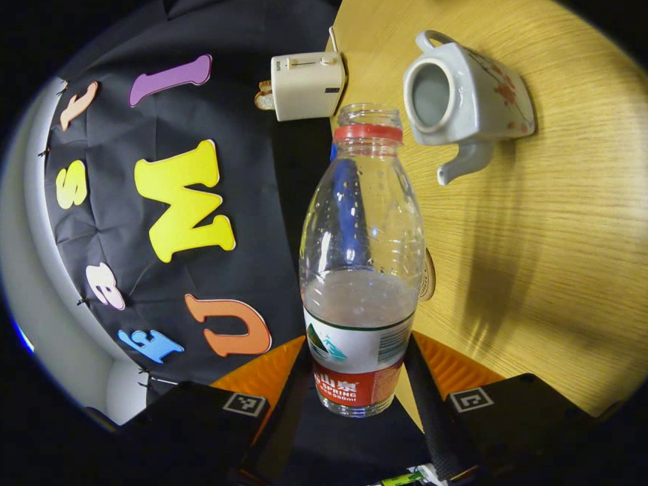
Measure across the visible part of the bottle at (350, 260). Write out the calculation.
Real size ~ 5.5 cm
Edge pixels: (301, 259), (426, 262)
Size in pixels = sqrt((426 - 301)**2 + (262 - 259)**2) = 125 px
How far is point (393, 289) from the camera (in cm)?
9.6
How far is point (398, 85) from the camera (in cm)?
22.8
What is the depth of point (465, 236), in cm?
19.6
